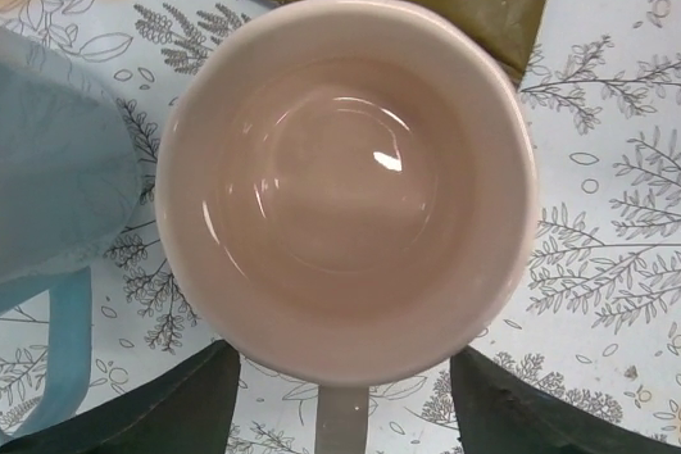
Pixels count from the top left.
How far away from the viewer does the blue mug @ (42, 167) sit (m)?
about 0.112 m

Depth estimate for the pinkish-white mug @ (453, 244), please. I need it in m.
about 0.153 m

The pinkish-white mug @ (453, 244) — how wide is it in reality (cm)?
about 8.6 cm

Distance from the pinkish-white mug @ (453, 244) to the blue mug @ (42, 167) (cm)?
about 10.9 cm

